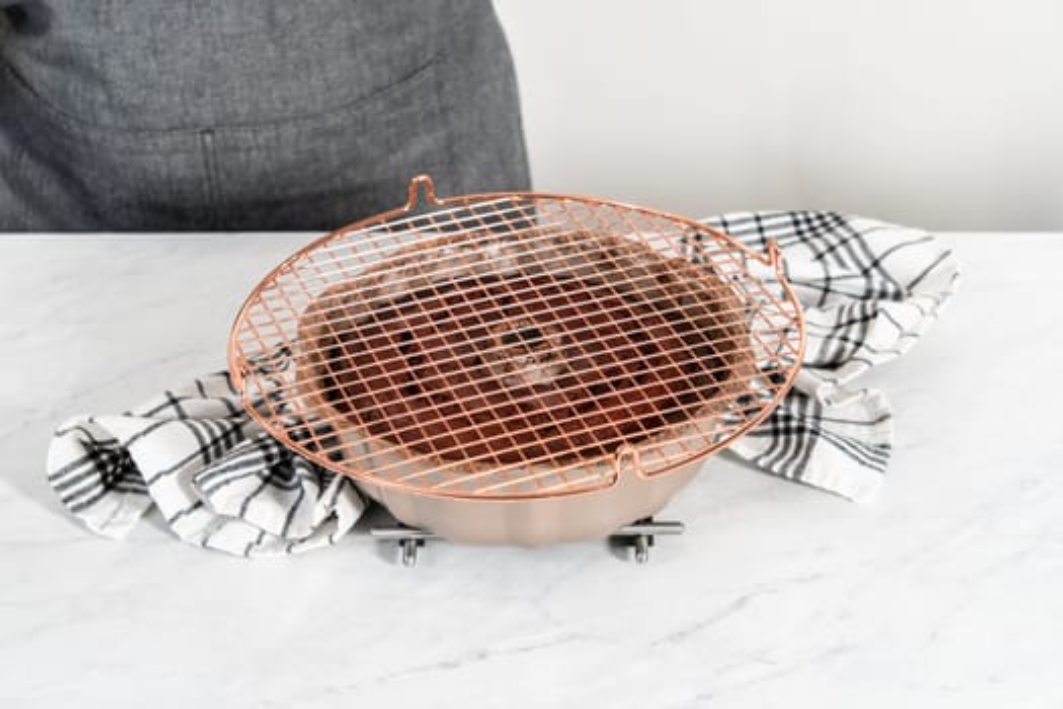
What's the depth to the black and white checkered towel at 324,505, in metres? Roughly is fine.
0.97m
